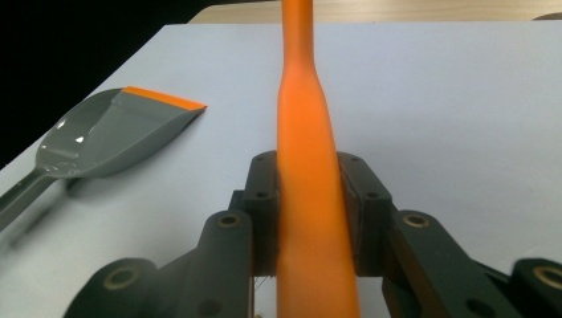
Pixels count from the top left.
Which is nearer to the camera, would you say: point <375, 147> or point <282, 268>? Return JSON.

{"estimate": "point <282, 268>"}

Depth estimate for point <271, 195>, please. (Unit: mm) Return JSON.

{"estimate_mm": 77}

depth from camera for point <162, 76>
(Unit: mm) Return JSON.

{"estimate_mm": 405}

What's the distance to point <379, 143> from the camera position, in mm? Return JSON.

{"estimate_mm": 210}

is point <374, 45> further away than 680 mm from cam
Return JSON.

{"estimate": false}

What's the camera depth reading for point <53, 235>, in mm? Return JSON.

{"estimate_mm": 275}

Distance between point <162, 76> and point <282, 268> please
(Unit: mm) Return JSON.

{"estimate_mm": 397}

